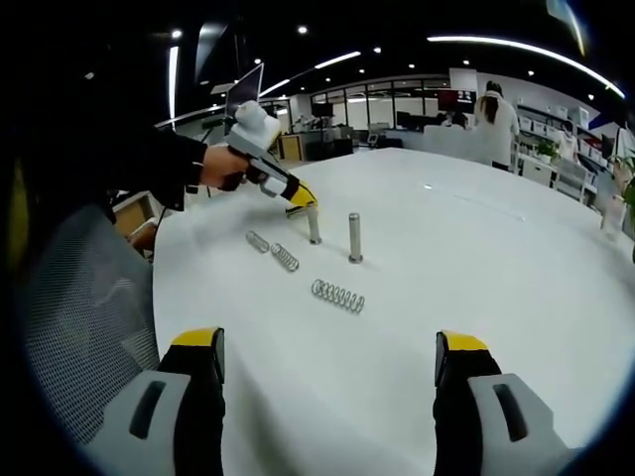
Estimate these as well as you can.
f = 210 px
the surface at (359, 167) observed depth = 26.7 inches.
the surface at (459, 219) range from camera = 12.1 inches.
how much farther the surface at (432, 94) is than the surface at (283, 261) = 143.2 inches.
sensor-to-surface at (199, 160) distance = 10.1 inches.
